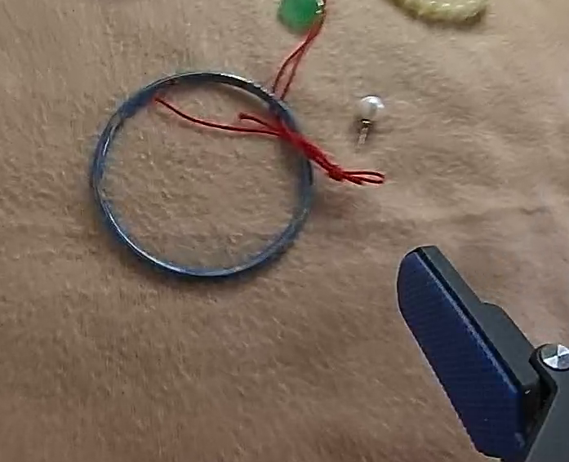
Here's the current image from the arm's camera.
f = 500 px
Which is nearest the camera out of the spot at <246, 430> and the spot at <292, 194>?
the spot at <246, 430>
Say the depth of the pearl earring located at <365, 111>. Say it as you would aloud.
one hundred seventy-two millimetres
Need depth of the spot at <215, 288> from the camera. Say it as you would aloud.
one hundred forty-eight millimetres
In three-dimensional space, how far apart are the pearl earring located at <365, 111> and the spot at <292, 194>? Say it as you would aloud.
forty-one millimetres
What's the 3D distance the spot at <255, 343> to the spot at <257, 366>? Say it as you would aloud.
seven millimetres
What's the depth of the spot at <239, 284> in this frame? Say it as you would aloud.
one hundred fifty millimetres
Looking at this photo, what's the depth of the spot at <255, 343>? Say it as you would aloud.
one hundred forty-six millimetres
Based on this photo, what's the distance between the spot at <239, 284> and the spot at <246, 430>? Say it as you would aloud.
forty-four millimetres
